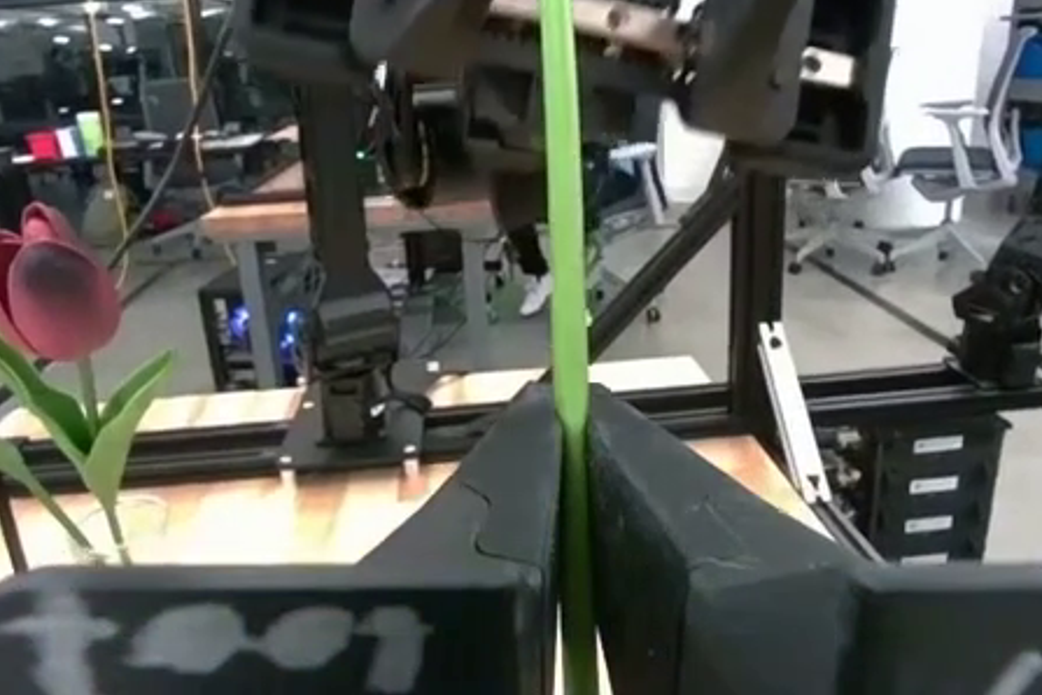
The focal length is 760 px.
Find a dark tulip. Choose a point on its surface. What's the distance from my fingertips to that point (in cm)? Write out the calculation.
Where the fingertips would meet: pixel (573, 419), depth ≈ 11.0 cm
Dark tulip: pixel (50, 302), depth ≈ 22.3 cm
Ahead = object depth - fingertip depth = 22.3 - 11.0 = 11.3 cm
Right of the fingertips ≈ -14.5 cm
Down from the fingertips ≈ -1.5 cm
Distance = √(ahead² + right² + down²) = √(11.3² + (-14.5)² + (-1.5)²) = 18.4 cm
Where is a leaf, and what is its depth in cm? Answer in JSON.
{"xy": [50, 404], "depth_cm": 27.8}
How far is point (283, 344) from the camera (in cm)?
217.7
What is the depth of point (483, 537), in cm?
6.3
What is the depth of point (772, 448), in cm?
66.2
